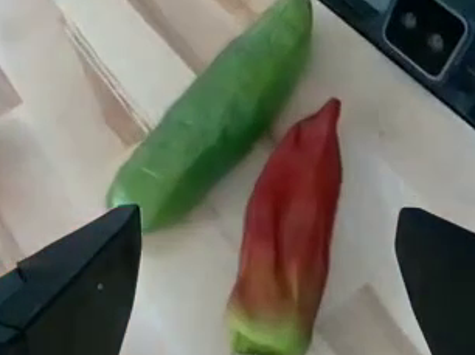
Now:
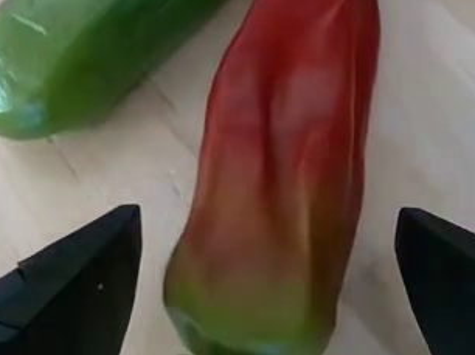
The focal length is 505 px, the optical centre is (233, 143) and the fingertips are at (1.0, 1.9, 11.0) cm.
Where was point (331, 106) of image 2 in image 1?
[310, 223]
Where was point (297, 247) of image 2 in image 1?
[292, 298]
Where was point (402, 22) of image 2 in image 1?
[356, 170]
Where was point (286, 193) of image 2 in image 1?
[286, 270]
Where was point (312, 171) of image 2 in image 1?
[299, 259]
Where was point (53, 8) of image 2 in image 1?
[161, 164]
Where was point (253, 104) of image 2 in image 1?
[269, 221]
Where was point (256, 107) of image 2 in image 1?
[271, 223]
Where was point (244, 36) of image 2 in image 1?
[263, 180]
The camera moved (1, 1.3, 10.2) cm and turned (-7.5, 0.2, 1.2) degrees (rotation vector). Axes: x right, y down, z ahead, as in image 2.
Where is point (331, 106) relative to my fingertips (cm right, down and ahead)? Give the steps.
Same point in image 1: (310, 223)
Lens distortion: small
Without the rotation = (310, 223) rotated by (7.5, -0.2, -1.2) degrees = (308, 155)
Disparity in y = 155 - 106 = 49 px
Pixels from centre = 155 - 143 = 12 px
Depth = (focal length * move down - pixels from centre * move ahead) / disparity = (505 * 1.3 - 12 * 10.2) / 49 = (656.5 - 122.4) / 49 = 534.1 / 49 = 10.9 cm
Right of the camera = (x - centre x) * depth / focal length = (331 - 233) * 10.9 / 505 = 2.1 cm
Down from the camera = (y - centre y) * depth / focal length = (106 - 143) * 10.9 / 505 = -0.8 cm
From the fingertips = (right, down, depth) - fingertips = (2.1, -0.8, 10.9) - (1.0, 1.9, 11.0) = (1.1, -2.7, -0.1) cm
Is that point where the fingertips would close? no
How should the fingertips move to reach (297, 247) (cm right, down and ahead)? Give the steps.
Same point in image 1: (292, 298)
Lens distortion: small
Without the rotation = (292, 298) rotated by (7.5, -0.2, -1.2) degrees = (291, 227)
Disparity in y = 227 - 247 = -20 px
Pixels from centre = 227 - 143 = 84 px
Depth = (focal length * move down - pixels from centre * move ahead) / disparity = (505 * 1.3 - 84 * 10.2) / (-20) = (656.5 - 856.8) / (-20) = -200.3 / (-20) = 10.0 cm
Right of the camera = (x - centre x) * depth / focal length = (297 - 233) * 10.0 / 505 = 1.3 cm
Down from the camera = (y - centre y) * depth / focal length = (247 - 143) * 10.0 / 505 = 2.1 cm
From the fingertips = (right, down, depth) - fingertips = (1.3, 2.1, 10.0) - (1.0, 1.9, 11.0) = (0.3, 0.2, -1.0) cm
Is that point where the fingertips would close? yes
